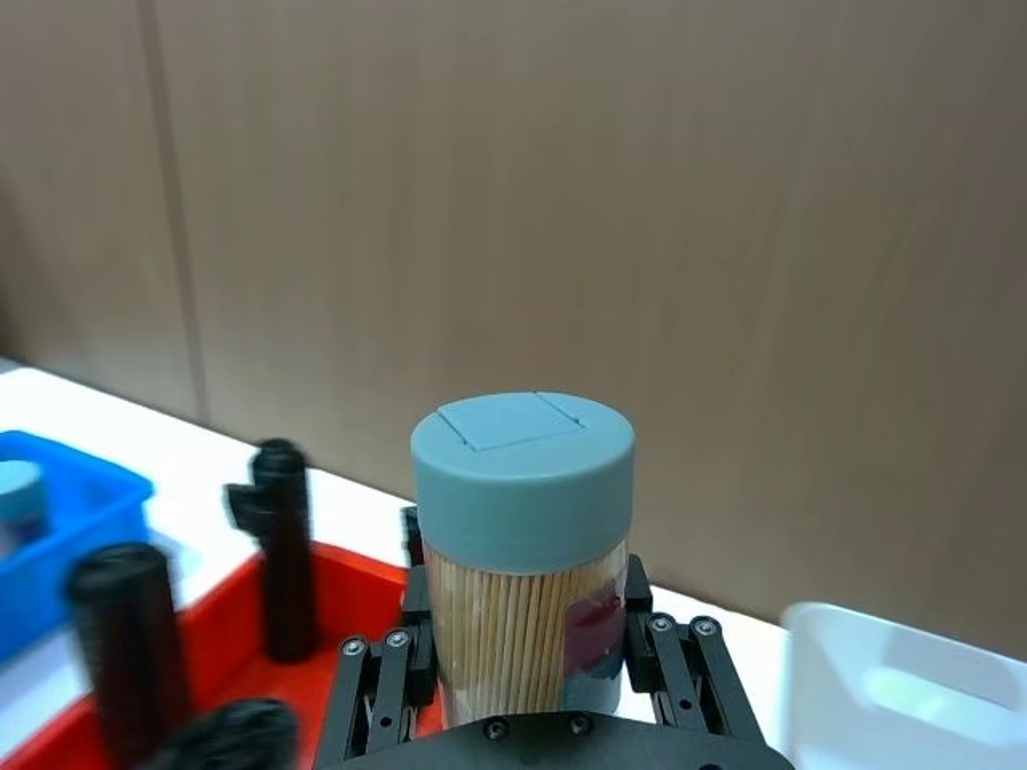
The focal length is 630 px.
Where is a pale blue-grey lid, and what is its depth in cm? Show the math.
Location: (522, 474)
Opposite edges: (416, 483), (631, 483)
Size in the image = 631 - 416 = 215 px
Actual size ≈ 4.1 cm
Distance from the camera = focal length · actual size / size in the image = 630 · 4.1 / 215 = 12.0 cm
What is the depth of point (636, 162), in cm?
43.3
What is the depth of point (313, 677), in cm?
42.5
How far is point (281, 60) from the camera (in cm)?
52.1
